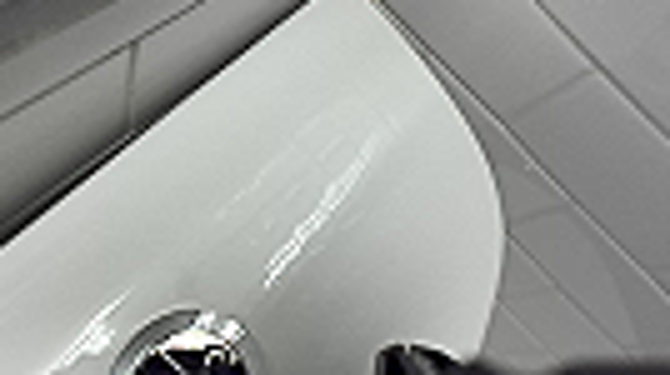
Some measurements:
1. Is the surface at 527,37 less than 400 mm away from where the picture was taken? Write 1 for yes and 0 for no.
1
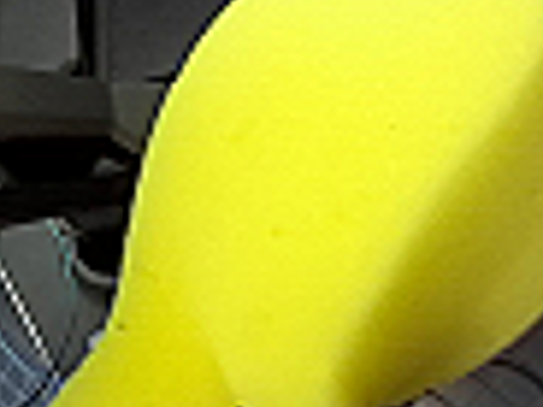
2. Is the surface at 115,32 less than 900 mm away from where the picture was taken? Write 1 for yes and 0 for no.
1
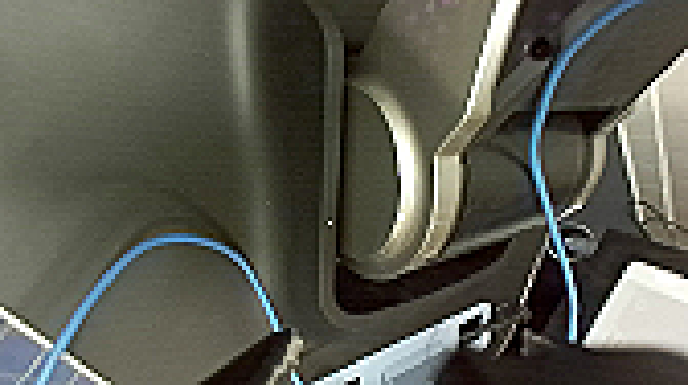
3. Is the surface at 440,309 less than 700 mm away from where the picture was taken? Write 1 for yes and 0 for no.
1
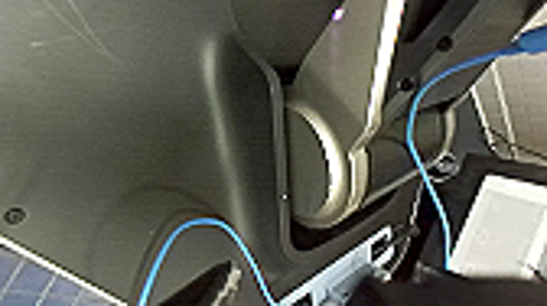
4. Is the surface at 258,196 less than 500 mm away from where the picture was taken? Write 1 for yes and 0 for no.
1
